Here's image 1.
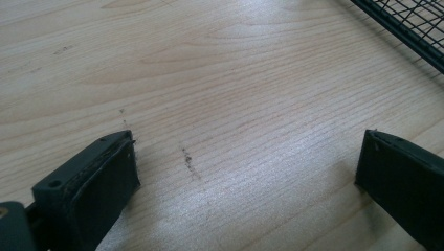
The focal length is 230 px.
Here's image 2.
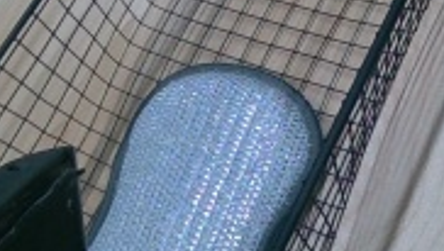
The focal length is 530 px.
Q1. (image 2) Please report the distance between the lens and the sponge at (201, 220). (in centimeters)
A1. 22.6 cm

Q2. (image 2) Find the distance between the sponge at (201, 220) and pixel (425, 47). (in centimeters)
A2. 13.2 cm

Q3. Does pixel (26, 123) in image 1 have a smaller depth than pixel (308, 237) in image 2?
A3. Yes

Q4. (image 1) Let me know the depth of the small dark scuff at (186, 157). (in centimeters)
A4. 10.3 cm

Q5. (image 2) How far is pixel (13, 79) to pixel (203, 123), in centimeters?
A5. 14.4 cm

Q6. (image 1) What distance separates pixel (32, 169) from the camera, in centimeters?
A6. 10.2 cm

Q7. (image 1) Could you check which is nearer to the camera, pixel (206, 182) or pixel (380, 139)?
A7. Pixel (380, 139)

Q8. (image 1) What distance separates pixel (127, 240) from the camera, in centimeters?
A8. 8.8 cm

